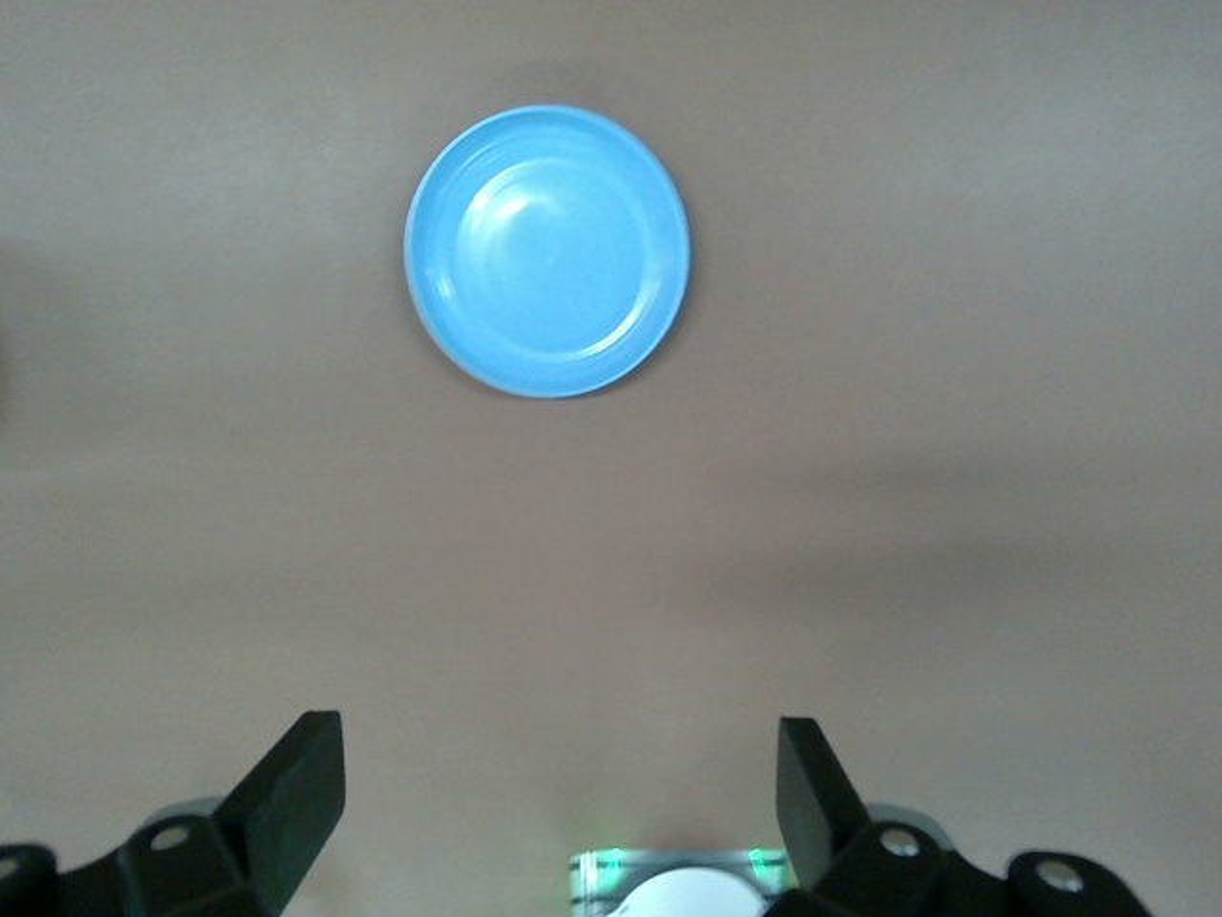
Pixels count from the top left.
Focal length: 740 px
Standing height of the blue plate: 2.1 centimetres
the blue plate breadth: 20.2 centimetres
